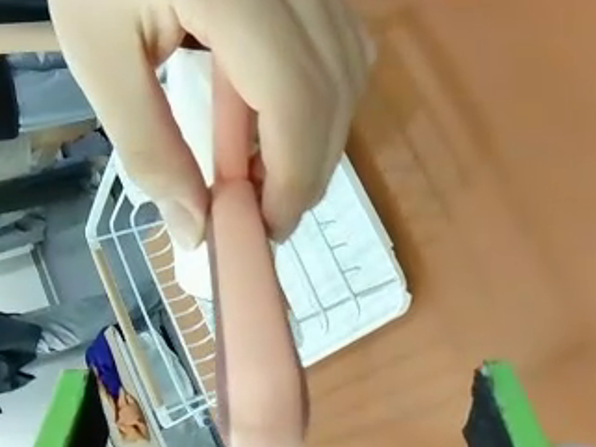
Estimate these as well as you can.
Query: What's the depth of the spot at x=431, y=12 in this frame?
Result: Around 52.5 cm
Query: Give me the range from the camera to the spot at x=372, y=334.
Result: Around 70.0 cm
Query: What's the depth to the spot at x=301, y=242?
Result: Around 76.8 cm
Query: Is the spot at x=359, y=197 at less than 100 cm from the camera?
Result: Yes
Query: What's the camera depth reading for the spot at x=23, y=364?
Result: Around 282.5 cm
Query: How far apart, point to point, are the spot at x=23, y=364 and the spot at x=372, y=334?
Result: Around 255.1 cm
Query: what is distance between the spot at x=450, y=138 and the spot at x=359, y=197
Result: Around 12.1 cm
